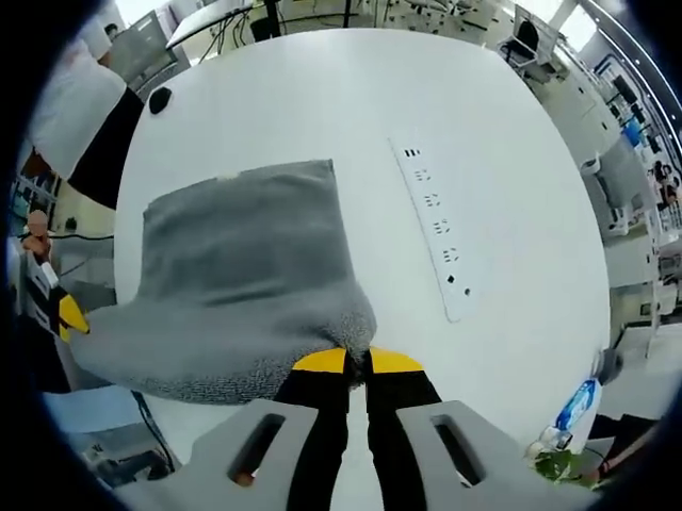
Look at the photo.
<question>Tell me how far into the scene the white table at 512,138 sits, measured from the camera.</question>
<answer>35.8 centimetres</answer>
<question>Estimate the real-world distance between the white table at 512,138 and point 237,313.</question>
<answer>60.4 centimetres</answer>
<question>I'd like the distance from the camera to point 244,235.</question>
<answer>27.1 centimetres</answer>
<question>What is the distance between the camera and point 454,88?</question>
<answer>37.2 centimetres</answer>
